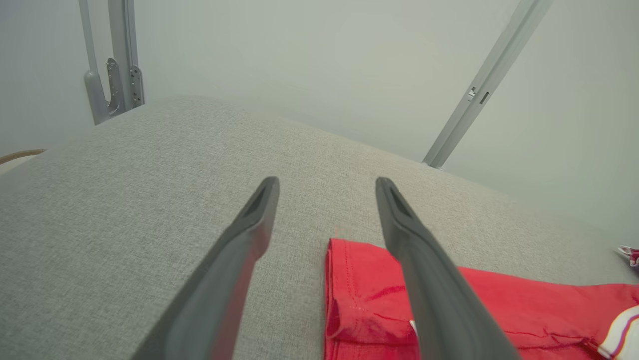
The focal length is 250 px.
Input: Judging from the image, how far is the surface at (212, 184) from the surface at (173, 287) (centimetres)? Number only.
Output: 11
Input: Can you estimate how far the surface at (128, 281) is from the surface at (105, 191) (centimetres)? Number only.
Output: 10
Input: What's the camera's distance to the surface at (105, 191) (centimetres)? Number only.
Output: 23
Input: Give me the range from the camera to the surface at (173, 287). Use centimetres. Number only.
Output: 18
Input: how far away is the surface at (137, 224) from the surface at (270, 142)
Use centimetres. Number only.
Output: 20
Input: Depth order question: does the surface at (270, 142) come after the surface at (212, 184) going away from the camera? Write 1 for yes and 0 for no.
Output: 1
